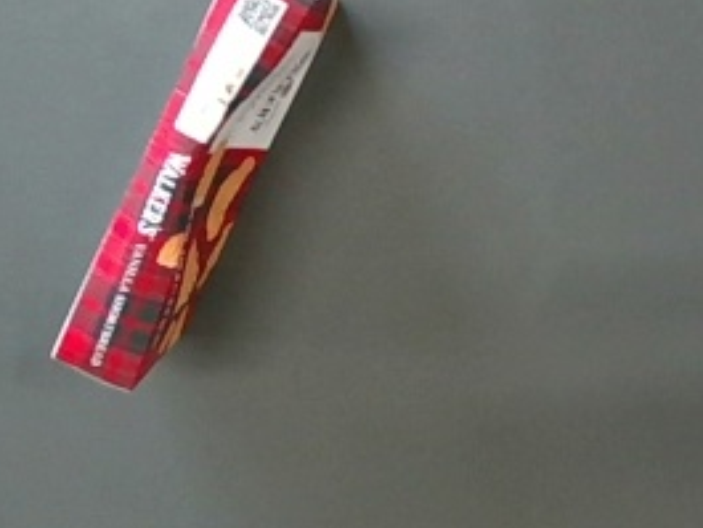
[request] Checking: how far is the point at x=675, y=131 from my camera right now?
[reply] The camera sees the point at x=675, y=131 at a depth of 0.543 m.
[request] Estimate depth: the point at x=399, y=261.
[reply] Judging by eye, the point at x=399, y=261 is 0.573 m from the camera.
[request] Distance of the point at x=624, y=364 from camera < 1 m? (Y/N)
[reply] Y
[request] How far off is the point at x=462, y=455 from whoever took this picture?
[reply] The point at x=462, y=455 lies at roughly 0.590 m from the camera.
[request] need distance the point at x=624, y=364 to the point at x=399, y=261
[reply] The 3D distance between the point at x=624, y=364 and the point at x=399, y=261 comes to 0.140 m.
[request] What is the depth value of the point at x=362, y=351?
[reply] The point at x=362, y=351 sits 0.585 m from the camera.
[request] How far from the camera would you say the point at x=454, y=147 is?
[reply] The distance from the camera to the point at x=454, y=147 is 0.557 m.
